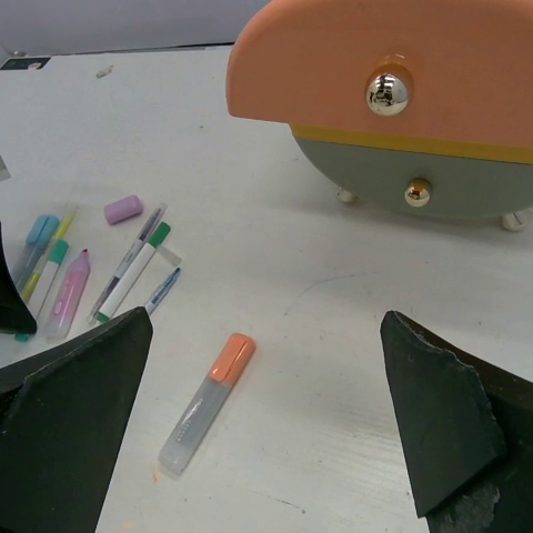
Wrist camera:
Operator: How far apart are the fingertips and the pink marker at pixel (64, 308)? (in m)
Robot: 0.359 m.
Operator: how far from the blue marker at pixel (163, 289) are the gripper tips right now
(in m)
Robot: 0.306 m.
